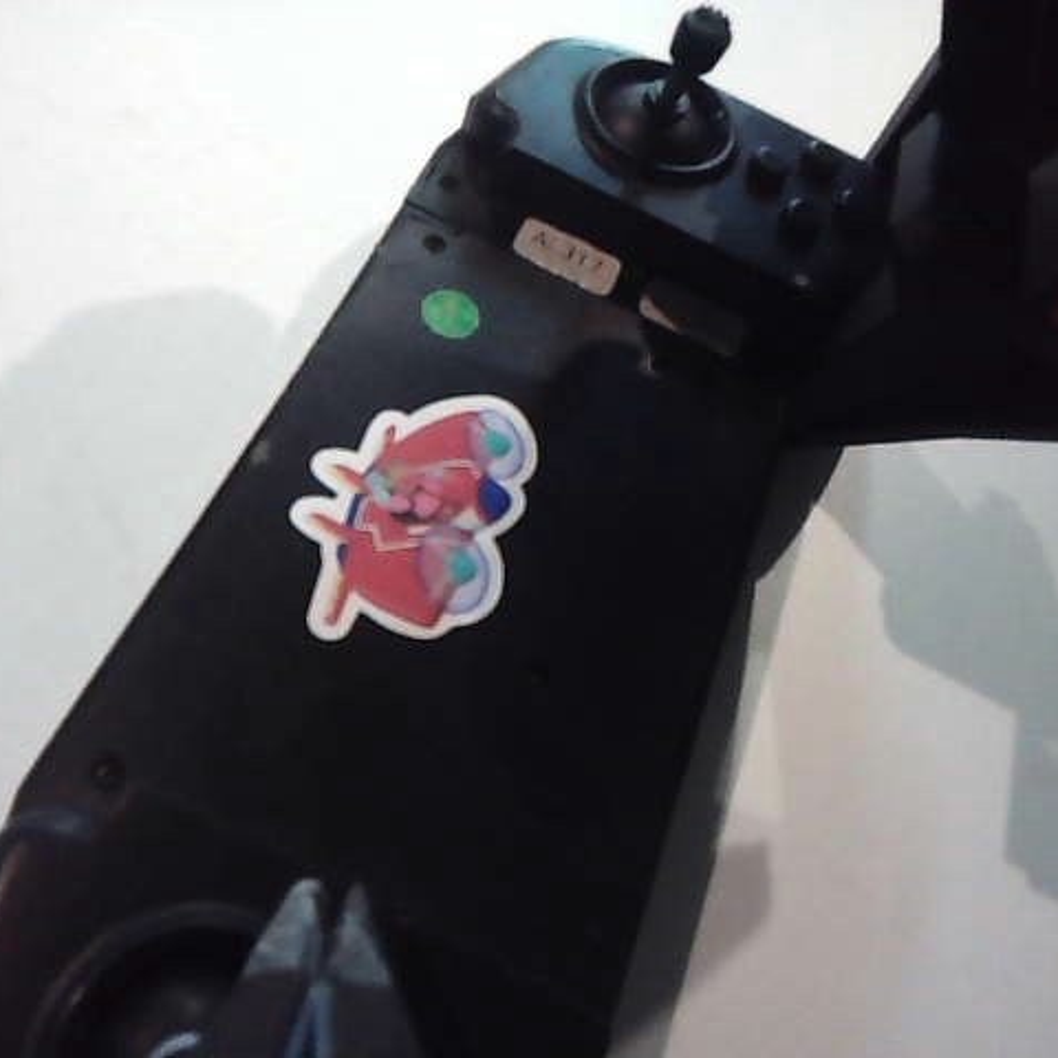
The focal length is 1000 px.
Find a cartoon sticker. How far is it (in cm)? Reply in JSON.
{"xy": [430, 490], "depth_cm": 15.6}
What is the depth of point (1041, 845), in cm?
19.5
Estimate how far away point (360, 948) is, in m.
0.085
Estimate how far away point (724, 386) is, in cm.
17.8
